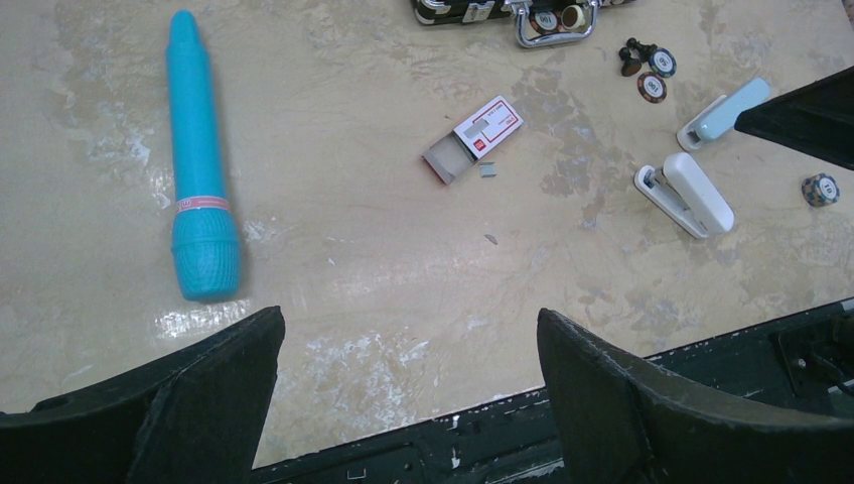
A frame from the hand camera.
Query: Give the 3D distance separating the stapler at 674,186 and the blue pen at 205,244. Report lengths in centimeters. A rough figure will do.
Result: 43 cm
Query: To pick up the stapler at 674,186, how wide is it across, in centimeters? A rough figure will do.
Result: 5 cm
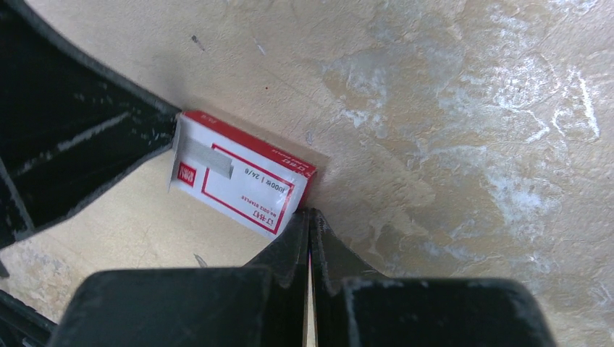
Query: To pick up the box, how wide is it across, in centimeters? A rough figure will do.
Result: 4 cm
